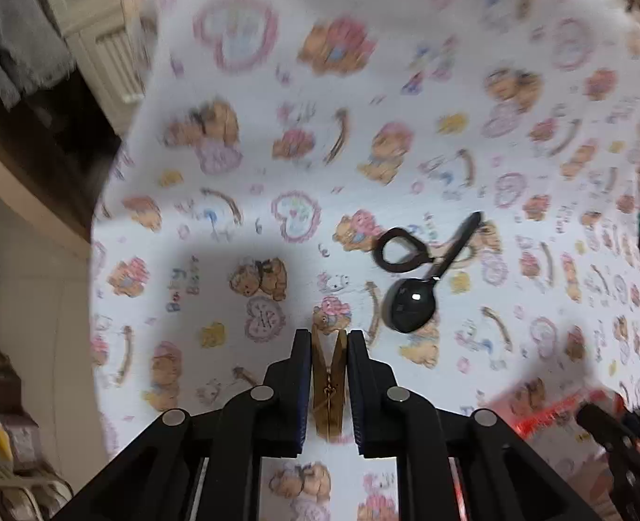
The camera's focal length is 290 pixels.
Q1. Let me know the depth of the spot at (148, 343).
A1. 0.161 meters from the camera.

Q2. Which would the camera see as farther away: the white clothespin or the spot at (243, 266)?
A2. I can't answer that: there isn't a white clothespin in the photo.

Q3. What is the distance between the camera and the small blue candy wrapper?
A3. I don't see the small blue candy wrapper anywhere in the frame.

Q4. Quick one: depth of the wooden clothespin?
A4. Approximately 0.120 meters.

